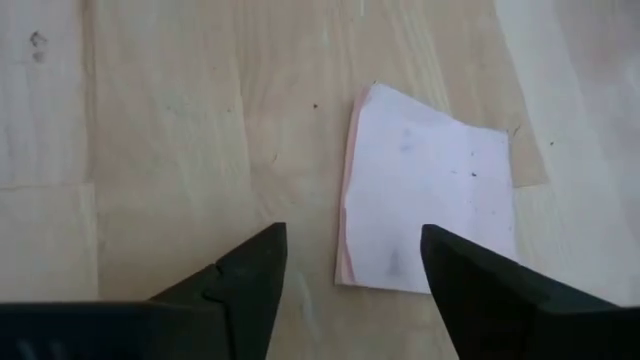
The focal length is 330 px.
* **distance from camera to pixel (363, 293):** 4.3 inches.
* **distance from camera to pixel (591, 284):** 5.9 inches.
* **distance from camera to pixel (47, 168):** 3.3 inches.
